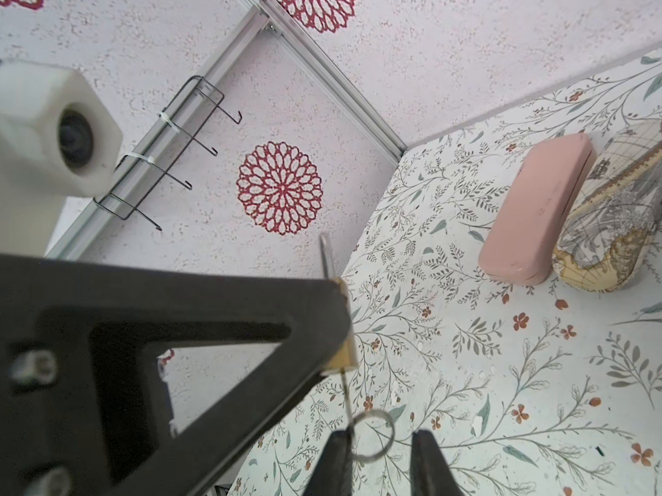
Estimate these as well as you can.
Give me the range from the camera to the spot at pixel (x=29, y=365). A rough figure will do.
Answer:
7 cm
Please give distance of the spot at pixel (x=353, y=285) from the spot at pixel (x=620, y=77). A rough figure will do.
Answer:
46 cm
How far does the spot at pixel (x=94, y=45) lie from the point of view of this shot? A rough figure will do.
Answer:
58 cm
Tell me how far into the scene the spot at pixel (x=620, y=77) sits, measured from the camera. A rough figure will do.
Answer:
36 cm
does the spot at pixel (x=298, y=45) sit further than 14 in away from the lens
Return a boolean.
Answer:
true
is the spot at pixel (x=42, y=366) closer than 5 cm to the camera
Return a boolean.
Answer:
false
